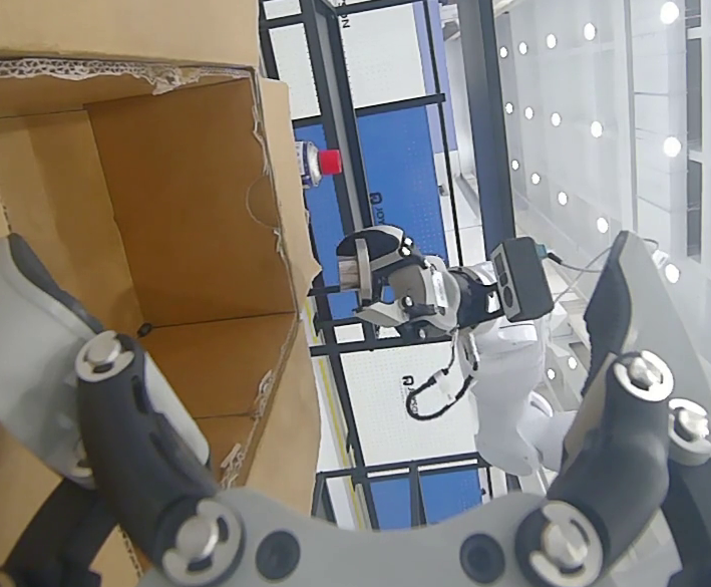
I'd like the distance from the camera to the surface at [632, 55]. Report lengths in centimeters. Approximately 483.2 centimeters.
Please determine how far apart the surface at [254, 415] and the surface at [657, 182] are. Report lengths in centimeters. Approximately 604.9 centimeters.
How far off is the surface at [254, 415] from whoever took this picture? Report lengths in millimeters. Approximately 343 millimeters.
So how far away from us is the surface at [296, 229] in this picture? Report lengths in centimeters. Approximately 49.3 centimeters.
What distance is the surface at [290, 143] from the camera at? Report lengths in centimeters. Approximately 48.7 centimeters.
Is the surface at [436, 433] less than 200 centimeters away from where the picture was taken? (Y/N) N.
